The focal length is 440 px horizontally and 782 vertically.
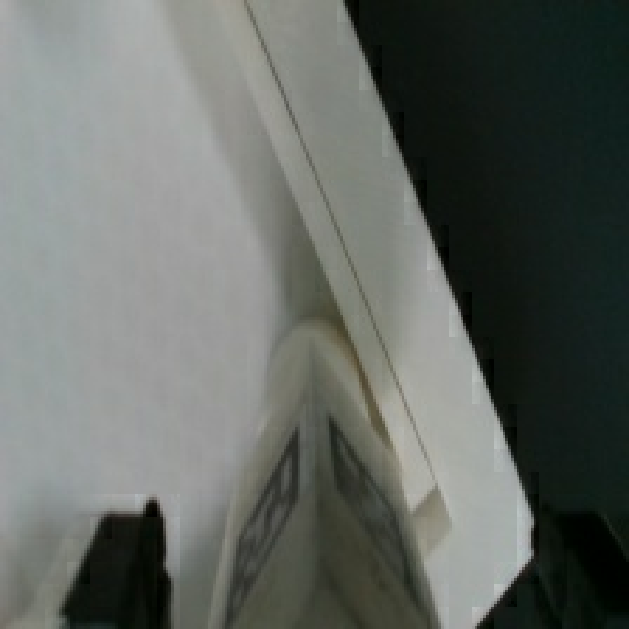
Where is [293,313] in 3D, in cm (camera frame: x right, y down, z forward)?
(-0.9, 0.1, 15.0)

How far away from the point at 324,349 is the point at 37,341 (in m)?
0.095

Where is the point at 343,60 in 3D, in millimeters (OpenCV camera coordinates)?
(7, -37, 118)

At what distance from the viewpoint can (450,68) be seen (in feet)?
0.474

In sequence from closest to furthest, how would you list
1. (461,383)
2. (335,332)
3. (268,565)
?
1. (268,565)
2. (461,383)
3. (335,332)

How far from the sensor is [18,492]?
15.2cm

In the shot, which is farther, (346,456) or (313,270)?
(313,270)

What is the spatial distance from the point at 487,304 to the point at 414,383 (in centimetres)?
4.2

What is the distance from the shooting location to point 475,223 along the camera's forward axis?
0.150m

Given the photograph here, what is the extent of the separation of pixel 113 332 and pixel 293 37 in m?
0.082

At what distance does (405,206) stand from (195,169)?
0.068m

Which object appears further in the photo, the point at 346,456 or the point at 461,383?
the point at 461,383

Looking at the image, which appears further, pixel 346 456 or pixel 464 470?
pixel 464 470

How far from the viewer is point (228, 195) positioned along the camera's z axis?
0.145 m

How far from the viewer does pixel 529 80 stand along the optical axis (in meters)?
0.146

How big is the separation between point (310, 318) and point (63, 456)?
0.088 metres

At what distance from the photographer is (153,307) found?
148 millimetres

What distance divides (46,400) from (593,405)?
0.190m

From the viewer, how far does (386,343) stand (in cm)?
12.7

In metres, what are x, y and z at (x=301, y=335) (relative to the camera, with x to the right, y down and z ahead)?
(-0.006, 0.005, 0.147)

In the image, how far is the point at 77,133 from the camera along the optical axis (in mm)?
141

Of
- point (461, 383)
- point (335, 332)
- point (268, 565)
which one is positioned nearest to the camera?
point (268, 565)

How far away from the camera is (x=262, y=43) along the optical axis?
117mm
